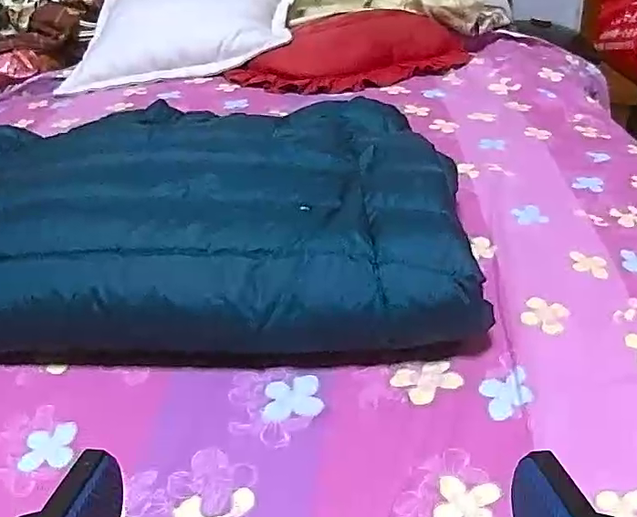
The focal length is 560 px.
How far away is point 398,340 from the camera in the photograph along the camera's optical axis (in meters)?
0.346

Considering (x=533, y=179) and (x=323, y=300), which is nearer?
(x=323, y=300)

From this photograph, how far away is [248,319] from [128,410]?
9.7cm

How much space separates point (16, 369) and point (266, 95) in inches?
23.17

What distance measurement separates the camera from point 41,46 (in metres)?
1.046

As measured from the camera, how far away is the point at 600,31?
1265 millimetres

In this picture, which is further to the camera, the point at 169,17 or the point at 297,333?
the point at 169,17

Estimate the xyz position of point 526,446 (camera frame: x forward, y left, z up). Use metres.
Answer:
(0.303, -0.123, -0.109)

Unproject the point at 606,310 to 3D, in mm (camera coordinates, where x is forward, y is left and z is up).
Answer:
(405, -229, -38)

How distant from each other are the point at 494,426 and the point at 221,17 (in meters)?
0.899

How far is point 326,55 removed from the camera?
0.871 metres

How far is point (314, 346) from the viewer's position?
0.345 metres

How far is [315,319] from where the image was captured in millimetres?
336

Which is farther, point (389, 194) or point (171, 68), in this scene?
point (171, 68)

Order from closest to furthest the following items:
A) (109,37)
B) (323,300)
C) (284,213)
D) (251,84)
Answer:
(323,300) → (284,213) → (251,84) → (109,37)

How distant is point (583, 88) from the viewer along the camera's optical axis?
2.786ft

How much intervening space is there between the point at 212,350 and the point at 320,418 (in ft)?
0.268

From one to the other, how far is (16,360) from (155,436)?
0.455ft

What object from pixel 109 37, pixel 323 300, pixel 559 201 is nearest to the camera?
pixel 323 300

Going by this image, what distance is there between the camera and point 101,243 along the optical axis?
35.5 cm

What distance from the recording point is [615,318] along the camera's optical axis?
0.396 m

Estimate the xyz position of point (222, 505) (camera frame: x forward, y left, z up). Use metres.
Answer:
(0.275, 0.051, -0.130)

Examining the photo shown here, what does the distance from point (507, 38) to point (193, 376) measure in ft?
3.387
